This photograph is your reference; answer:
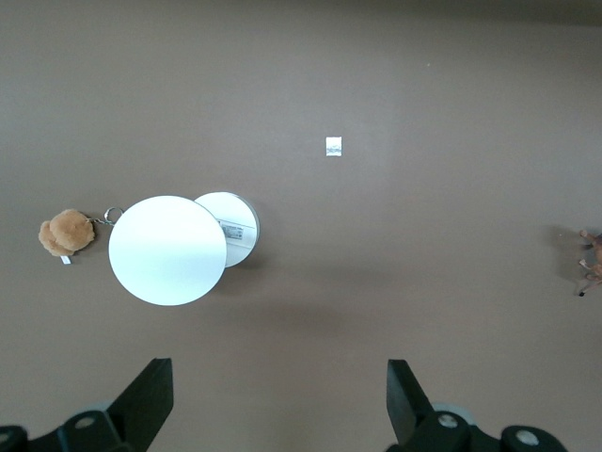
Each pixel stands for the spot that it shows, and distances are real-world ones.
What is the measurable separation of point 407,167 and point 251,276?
0.311m

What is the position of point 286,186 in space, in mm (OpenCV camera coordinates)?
(-28, -70, 589)

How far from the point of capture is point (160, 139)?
0.577 m

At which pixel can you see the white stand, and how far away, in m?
(166, 250), 0.375 m

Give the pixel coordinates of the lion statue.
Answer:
[599,253]

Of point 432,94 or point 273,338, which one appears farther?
point 273,338

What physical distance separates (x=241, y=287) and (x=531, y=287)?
1.614 feet

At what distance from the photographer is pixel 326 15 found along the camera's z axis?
0.558 m

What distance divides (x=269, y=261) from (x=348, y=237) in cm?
13.6

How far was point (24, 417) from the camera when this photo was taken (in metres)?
0.627

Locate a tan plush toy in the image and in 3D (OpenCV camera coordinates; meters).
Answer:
[66, 234], at (-0.364, 0.007, 0.553)

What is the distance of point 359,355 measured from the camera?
0.623 m

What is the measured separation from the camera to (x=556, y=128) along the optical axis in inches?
22.98

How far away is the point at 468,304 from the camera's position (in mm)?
616

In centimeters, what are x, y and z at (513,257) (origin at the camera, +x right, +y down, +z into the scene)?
(35.1, 4.6, 60.8)

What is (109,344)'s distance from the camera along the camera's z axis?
61.5 centimetres

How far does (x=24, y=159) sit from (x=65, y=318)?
0.267 metres

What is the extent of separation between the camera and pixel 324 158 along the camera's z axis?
1.917 feet
